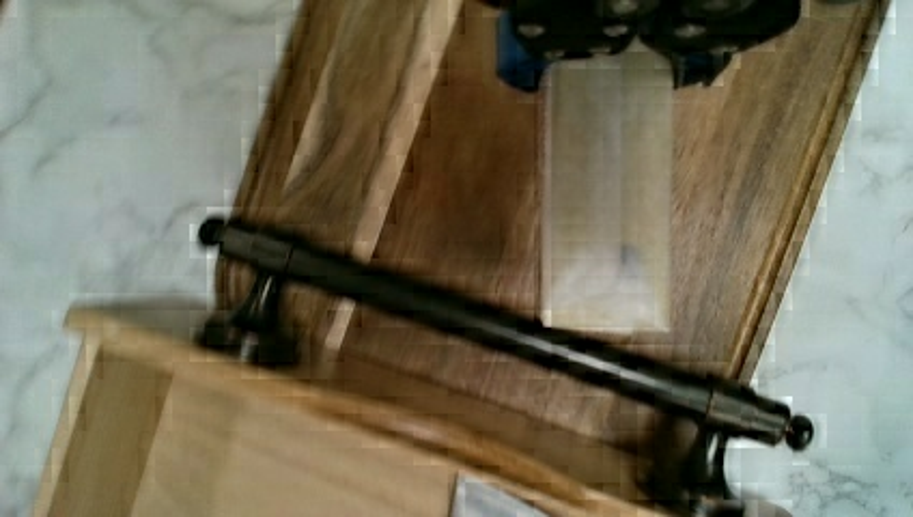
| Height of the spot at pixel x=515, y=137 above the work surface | 1.9 centimetres |
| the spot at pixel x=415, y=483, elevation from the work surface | 3.0 centimetres |
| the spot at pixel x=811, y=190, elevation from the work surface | 1.8 centimetres |
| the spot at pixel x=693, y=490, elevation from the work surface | 9.3 centimetres |
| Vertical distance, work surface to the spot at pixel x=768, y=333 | 0.0 centimetres |
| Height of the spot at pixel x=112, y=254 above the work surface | 0.0 centimetres |
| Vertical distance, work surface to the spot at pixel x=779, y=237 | 1.7 centimetres |
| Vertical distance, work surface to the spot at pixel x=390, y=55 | 1.8 centimetres |
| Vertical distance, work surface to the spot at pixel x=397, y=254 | 1.7 centimetres |
